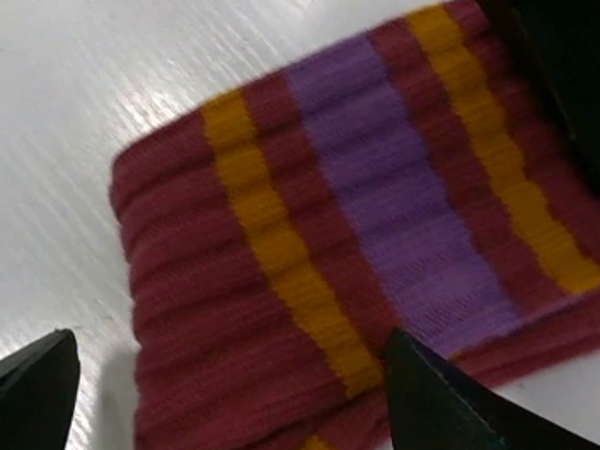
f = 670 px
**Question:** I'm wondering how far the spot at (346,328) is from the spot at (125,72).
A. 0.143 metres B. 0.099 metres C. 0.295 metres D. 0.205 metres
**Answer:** B. 0.099 metres

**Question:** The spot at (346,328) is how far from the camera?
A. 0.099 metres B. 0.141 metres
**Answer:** B. 0.141 metres

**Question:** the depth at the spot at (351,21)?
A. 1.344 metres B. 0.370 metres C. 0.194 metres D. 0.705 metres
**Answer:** C. 0.194 metres

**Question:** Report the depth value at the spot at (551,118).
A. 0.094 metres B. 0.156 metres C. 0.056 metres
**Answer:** B. 0.156 metres

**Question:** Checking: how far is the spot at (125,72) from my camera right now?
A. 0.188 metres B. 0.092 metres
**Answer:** A. 0.188 metres

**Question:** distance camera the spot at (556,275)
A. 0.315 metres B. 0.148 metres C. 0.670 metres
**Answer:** B. 0.148 metres

